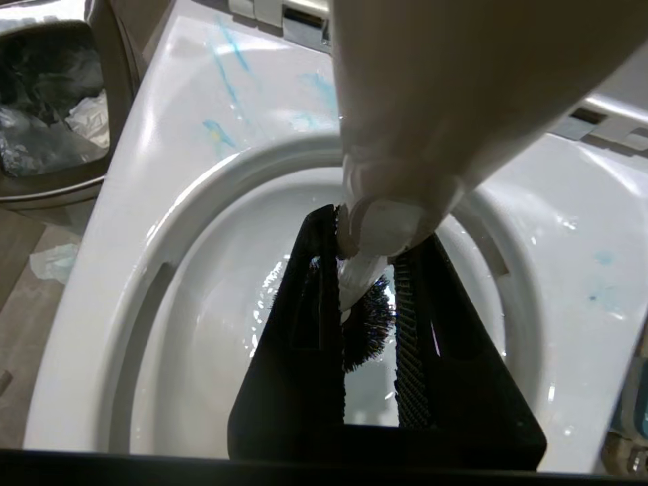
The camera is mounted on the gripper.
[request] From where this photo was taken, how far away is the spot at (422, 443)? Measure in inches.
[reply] The depth is 2.7 inches.
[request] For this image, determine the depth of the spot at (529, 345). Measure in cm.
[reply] Close to 31.4 centimetres.
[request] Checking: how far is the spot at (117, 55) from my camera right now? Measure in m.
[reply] The spot at (117, 55) sits about 0.461 metres away.
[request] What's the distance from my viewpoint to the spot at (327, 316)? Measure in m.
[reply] It's 0.091 metres away.
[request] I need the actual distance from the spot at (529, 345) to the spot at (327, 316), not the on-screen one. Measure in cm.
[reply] Roughly 27.4 centimetres in a straight line.
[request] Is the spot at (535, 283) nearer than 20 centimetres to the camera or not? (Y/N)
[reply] N
